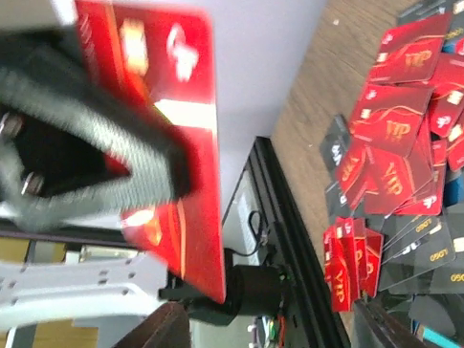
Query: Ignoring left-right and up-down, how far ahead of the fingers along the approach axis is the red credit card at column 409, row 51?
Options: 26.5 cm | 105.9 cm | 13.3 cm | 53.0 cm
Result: 26.5 cm
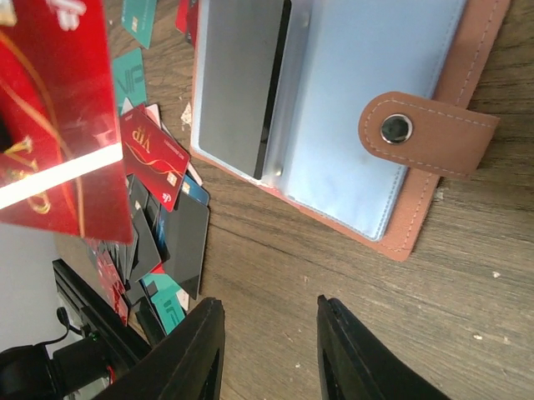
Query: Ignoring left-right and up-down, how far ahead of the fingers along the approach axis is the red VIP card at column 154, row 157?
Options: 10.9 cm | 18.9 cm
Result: 18.9 cm
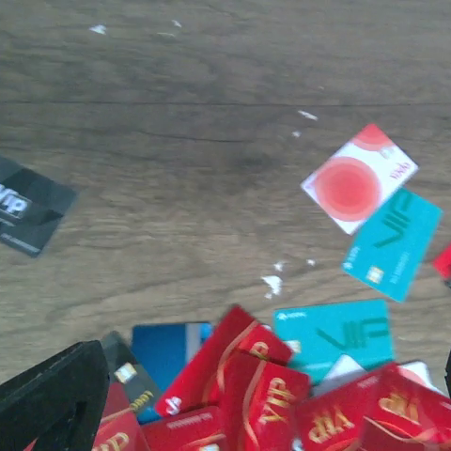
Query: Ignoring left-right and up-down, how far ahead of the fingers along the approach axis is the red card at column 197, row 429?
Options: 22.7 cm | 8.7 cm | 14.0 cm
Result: 8.7 cm
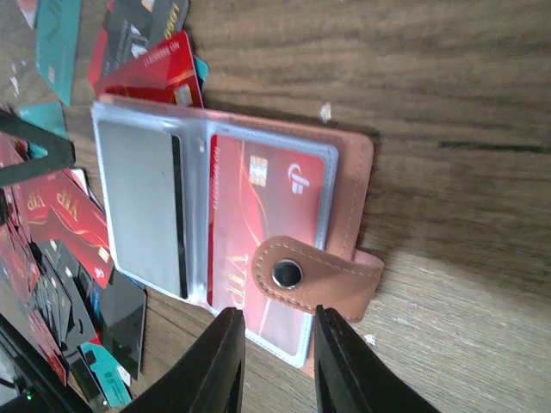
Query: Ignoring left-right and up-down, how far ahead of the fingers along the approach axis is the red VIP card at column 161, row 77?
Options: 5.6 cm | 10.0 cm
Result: 10.0 cm
